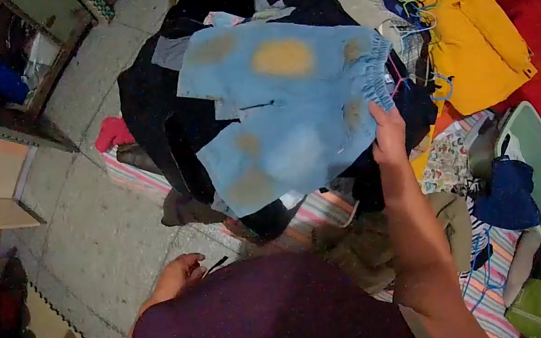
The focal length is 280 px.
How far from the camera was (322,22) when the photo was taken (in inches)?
24.75

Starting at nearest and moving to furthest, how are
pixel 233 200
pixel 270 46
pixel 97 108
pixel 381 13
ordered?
1. pixel 381 13
2. pixel 270 46
3. pixel 233 200
4. pixel 97 108

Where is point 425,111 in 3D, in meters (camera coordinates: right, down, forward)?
(0.344, -0.137, 0.558)

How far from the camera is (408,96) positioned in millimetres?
555

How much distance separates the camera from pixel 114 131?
2.562 ft

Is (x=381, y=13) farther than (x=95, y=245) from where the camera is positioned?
No

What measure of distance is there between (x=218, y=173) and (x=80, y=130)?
1.147 metres

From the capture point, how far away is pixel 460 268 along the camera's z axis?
2.399ft

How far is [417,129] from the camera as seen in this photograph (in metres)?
0.557

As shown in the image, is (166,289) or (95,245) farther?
(95,245)

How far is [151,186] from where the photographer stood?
0.873m

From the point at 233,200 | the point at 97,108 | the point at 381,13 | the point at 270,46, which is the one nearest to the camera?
the point at 381,13

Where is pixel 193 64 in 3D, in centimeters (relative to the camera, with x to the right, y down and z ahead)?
(-21.7, -29.2, 73.5)

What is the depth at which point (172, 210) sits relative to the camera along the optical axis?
0.931 metres

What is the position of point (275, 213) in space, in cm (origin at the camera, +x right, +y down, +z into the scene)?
(1.3, 12.6, 79.1)

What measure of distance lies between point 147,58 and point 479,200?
112.6cm

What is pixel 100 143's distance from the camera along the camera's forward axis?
802 millimetres

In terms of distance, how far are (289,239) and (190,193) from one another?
323 mm

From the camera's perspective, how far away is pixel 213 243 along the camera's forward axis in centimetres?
129.0

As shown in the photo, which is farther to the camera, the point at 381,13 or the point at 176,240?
the point at 176,240

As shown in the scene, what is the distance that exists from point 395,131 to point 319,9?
40.0 centimetres

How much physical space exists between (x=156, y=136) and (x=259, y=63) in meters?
0.352

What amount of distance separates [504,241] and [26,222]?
8.072 ft
